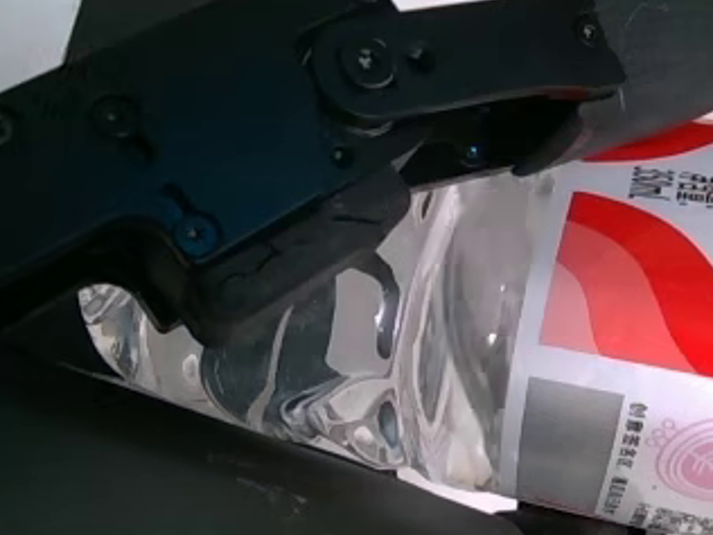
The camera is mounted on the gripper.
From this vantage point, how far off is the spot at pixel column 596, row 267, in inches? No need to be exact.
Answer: 4 in
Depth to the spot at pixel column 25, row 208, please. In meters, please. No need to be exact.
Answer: 0.07 m
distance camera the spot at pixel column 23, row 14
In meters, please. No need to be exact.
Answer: 0.15 m
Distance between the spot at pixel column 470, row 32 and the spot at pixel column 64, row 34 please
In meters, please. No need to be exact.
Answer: 0.09 m
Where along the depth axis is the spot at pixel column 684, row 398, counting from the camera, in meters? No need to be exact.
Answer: 0.10 m
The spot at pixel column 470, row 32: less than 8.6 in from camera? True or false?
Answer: true
